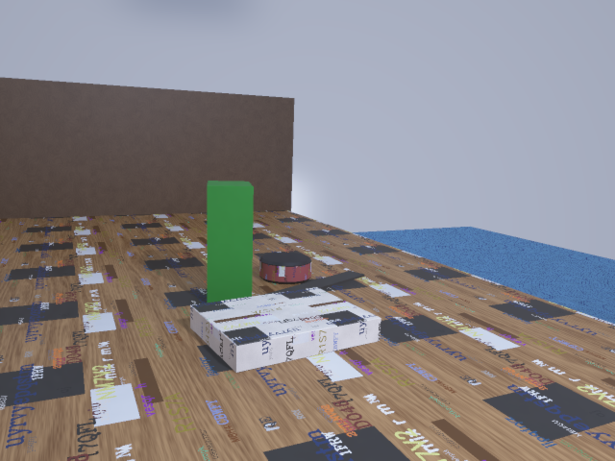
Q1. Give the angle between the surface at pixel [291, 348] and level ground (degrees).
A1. 90

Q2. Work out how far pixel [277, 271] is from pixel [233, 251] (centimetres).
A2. 12.5

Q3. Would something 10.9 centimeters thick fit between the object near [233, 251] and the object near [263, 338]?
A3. Nope.

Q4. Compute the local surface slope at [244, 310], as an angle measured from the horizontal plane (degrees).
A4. 0

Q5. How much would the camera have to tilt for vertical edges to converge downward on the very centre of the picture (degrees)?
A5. 80

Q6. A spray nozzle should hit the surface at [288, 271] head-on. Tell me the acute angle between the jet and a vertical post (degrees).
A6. 89

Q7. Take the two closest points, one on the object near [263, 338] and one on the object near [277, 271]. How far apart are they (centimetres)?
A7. 11.3

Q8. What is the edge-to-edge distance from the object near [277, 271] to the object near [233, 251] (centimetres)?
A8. 3.5

